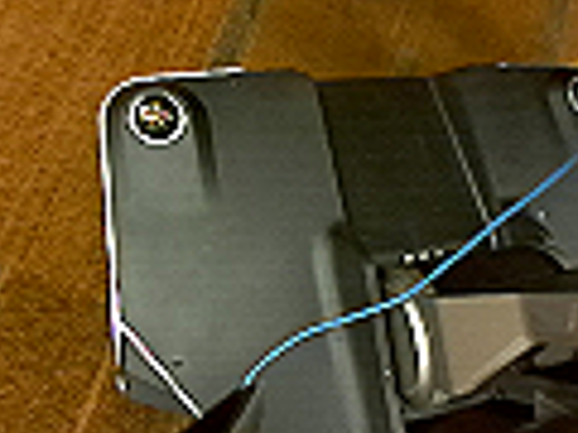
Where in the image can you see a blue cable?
[416, 286]

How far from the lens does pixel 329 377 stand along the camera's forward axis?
38.6cm

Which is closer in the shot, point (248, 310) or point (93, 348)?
point (248, 310)

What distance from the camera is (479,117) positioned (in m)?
0.53

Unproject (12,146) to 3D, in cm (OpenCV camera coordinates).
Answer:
(-40.9, -10.4, 68.3)

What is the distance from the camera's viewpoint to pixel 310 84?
18.98 inches

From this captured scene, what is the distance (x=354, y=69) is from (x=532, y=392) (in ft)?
2.20

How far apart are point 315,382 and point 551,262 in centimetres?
22.0

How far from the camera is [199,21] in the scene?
775 millimetres

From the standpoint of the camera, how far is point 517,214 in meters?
0.49

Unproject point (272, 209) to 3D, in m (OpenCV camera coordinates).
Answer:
(-0.016, -0.007, 0.440)

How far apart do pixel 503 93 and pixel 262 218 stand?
361 millimetres

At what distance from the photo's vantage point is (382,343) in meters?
0.38

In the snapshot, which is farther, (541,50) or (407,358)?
(541,50)

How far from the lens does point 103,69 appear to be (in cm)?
73.2

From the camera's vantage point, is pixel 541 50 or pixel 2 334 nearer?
pixel 2 334

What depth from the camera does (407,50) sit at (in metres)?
0.85

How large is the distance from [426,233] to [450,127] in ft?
0.51
